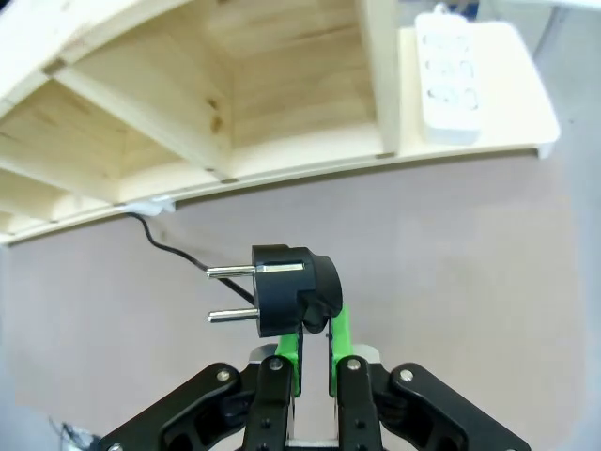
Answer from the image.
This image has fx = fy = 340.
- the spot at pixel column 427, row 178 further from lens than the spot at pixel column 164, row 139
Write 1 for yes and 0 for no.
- 1
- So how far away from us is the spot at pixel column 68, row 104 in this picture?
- 13.8 inches.
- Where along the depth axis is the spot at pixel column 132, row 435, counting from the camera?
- 2.7 inches.
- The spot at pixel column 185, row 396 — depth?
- 3.4 inches.
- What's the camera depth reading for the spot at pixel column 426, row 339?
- 15.1 inches.
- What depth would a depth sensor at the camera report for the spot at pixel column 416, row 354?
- 15.1 inches.
